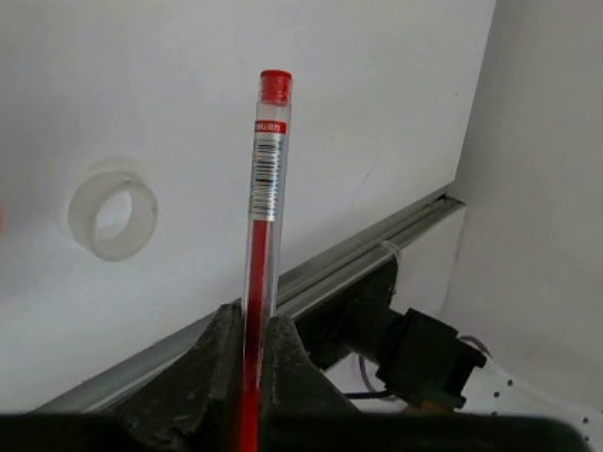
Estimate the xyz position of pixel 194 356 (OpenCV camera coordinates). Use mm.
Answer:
(-20, 24, 103)

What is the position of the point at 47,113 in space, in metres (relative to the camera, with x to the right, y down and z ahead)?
(-0.131, -0.058, 0.285)

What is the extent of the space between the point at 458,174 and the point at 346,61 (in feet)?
1.308

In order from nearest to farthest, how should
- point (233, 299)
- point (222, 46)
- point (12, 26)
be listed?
point (12, 26)
point (222, 46)
point (233, 299)

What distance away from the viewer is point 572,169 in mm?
723

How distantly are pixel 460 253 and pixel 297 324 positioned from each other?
1.315ft

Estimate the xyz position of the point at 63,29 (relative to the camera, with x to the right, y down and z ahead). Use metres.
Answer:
(-0.119, -0.098, 0.277)

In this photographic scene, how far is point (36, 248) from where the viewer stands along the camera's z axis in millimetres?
306

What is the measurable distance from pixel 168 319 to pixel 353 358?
34.6 cm

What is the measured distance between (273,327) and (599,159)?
0.695 meters

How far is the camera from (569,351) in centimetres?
79.0

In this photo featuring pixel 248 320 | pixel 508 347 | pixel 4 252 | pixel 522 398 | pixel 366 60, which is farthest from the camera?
pixel 508 347

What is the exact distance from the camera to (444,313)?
905mm

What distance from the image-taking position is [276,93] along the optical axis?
13.4 cm

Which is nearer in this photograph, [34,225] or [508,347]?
[34,225]

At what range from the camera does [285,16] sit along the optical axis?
40.0 centimetres

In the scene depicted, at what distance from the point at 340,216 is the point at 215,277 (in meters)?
0.171

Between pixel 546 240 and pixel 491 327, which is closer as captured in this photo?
pixel 546 240

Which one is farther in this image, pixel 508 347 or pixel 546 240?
pixel 508 347

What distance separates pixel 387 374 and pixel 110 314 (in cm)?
29.7

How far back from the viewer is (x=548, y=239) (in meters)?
0.768

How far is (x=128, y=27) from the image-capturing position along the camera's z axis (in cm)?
30.6

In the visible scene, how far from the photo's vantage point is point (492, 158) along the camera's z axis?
78.5 cm
